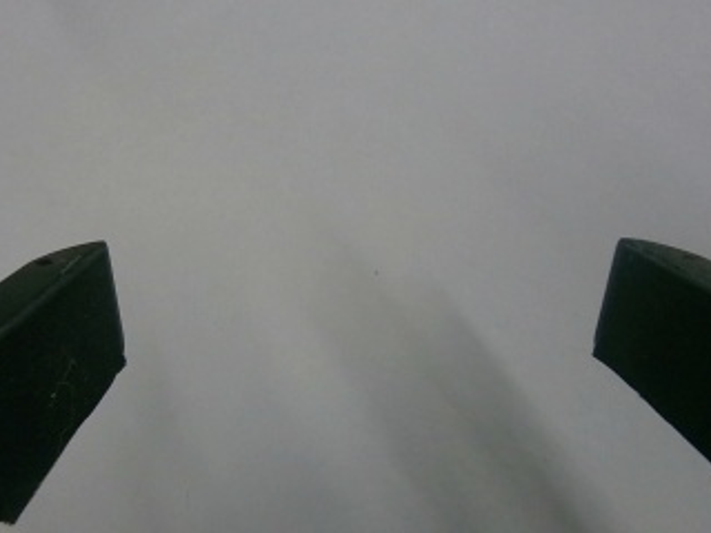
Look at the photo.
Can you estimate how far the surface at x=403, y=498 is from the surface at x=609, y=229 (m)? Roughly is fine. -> Just about 0.10 m.
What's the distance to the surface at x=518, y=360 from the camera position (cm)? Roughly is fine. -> The depth is 14 cm.
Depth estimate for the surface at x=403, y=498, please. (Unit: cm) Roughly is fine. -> I'd estimate 13 cm.
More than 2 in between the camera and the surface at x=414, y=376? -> yep
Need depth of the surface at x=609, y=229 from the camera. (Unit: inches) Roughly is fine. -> 6 in from the camera.
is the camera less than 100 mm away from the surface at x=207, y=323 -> nope
